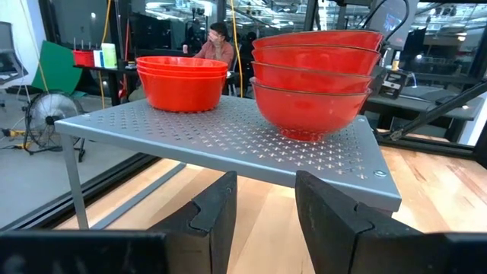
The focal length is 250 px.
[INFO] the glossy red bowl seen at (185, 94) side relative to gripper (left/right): Left
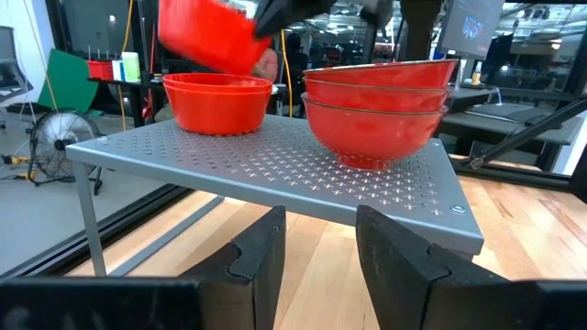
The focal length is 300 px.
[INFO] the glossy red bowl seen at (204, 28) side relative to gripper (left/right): Left
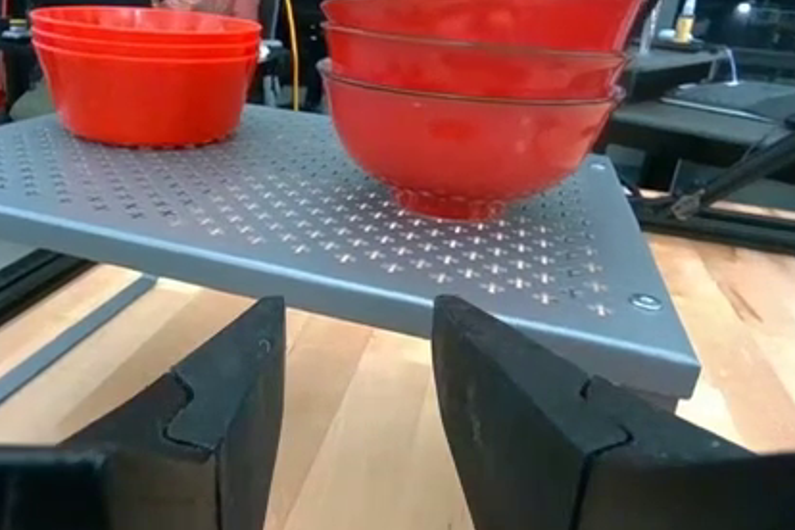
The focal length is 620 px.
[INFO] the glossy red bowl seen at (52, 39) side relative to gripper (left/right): Left
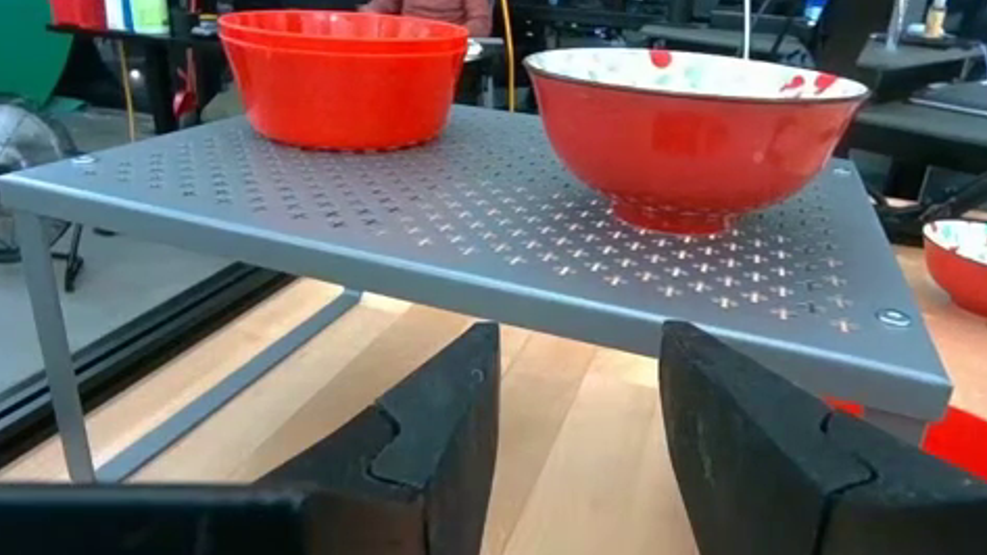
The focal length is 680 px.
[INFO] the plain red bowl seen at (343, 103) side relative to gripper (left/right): Left
